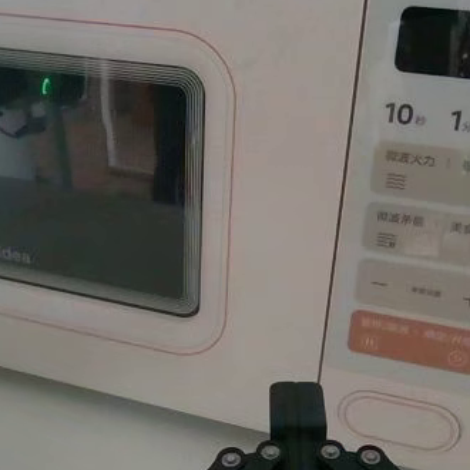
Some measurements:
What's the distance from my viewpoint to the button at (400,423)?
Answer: 27.2 cm
